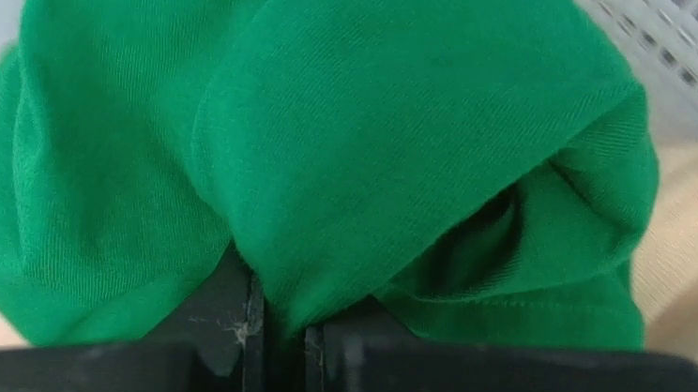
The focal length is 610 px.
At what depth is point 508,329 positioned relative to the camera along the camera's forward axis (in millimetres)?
116

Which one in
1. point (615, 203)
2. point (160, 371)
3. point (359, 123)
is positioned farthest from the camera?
point (615, 203)

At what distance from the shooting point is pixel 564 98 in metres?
0.10

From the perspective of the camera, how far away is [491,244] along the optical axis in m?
0.12

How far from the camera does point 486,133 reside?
10.0cm

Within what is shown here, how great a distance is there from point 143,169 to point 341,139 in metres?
0.05

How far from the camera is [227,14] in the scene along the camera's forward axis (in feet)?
0.40

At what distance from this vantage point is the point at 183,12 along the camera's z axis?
0.12m

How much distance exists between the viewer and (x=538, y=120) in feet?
0.33

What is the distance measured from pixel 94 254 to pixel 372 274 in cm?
6.1

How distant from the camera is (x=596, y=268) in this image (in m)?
0.12

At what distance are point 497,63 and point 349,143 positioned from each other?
0.097 ft

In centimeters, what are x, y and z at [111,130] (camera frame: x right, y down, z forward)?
(-5.0, -1.4, 12.2)

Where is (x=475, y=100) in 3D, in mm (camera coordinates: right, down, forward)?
(21, -16, 102)

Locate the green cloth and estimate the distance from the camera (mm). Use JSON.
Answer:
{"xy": [338, 97], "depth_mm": 99}

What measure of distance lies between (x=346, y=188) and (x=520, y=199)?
0.04 metres

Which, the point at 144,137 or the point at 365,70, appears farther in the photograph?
the point at 144,137

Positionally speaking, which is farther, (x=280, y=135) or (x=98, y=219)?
(x=98, y=219)
